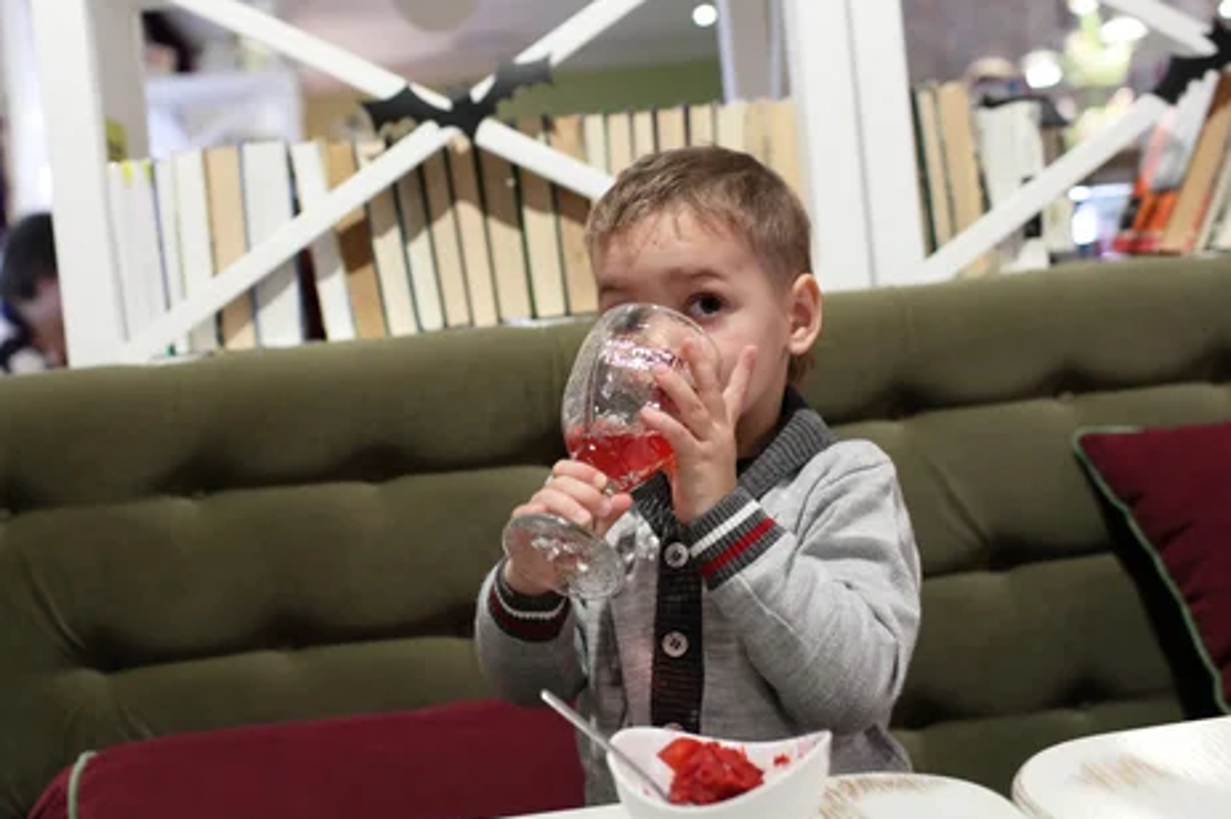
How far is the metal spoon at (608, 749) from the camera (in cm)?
87.4
